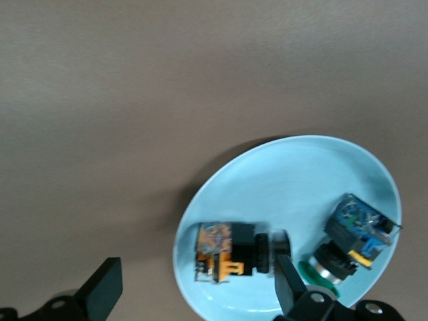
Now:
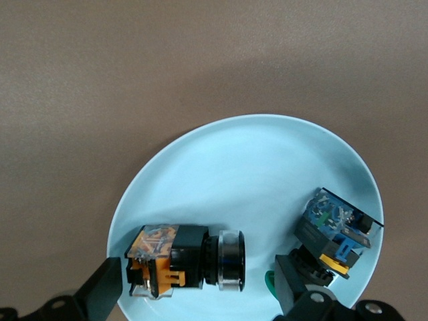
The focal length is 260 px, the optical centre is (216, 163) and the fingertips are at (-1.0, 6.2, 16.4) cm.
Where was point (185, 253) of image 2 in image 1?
[243, 248]
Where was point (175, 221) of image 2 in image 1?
[226, 219]
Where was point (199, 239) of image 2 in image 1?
[252, 236]
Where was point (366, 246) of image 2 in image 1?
[387, 244]
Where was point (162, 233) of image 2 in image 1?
[218, 230]
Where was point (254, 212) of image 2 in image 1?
[292, 212]
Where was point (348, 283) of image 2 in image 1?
[367, 273]
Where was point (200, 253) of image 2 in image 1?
[255, 248]
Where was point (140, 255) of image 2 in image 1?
[206, 249]
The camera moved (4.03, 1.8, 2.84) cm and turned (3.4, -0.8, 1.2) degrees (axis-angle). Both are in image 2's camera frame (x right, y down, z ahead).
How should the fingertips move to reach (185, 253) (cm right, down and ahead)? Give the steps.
In image 1: (243, 248)
Lens distortion: small
Corrected for the turn = (243, 248) rotated by (-3.4, 0.8, -1.2) degrees = (249, 265)
Parallax in x = 249 − 185 = 64 px
Pixels from centre = 249 − 216 = 33 px
Depth = (focal length × move right − pixels from centre × move ahead) / parallax = (260 × 4.03 − 33 × 2.84) / 64 = (1047.8 − 93.72) / 64 = 954.08 / 64 = 14.9 cm
Right of the camera = (x − centre x) × depth / focal length = (185 − 216) × 14.9 / 260 = -1.8 cm
Down from the camera = (y − centre y) × depth / focal length = (253 − 163) × 14.9 / 260 = 5.2 cm
From the fingertips = (right, down, depth) − fingertips = (-1.8, 5.2, 14.9) − (-1.0, 6.2, 16.4) = (-0.8, -1.0, -1.5) cm
Between the fingers? maybe
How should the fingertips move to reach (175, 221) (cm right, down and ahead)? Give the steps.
In image 1: (226, 219)
Lens distortion: small
Corrected for the turn = (226, 219) rotated by (-3.4, 0.8, -1.2) degrees = (231, 235)
Parallax in x = 231 − 175 = 56 px
Pixels from centre = 231 − 216 = 15 px
Depth = (focal length × move right − pixels from centre × move ahead) / parallax = (260 × 4.03 − 15 × 2.84) / 56 = (1047.8 − 42.6) / 56 = 1005.2 / 56 = 17.9 cm
Right of the camera = (x − centre x) × depth / focal length = (175 − 216) × 17.9 / 260 = -2.8 cm
Down from the camera = (y − centre y) × depth / focal length = (221 − 163) × 17.9 / 260 = 4.0 cm
From the fingertips = (right, down, depth) − fingertips = (-2.8, 4.0, 17.9) − (-1.0, 6.2, 16.4) = (-1.8, -2.2, 1.5) cm
Between the fingers? no
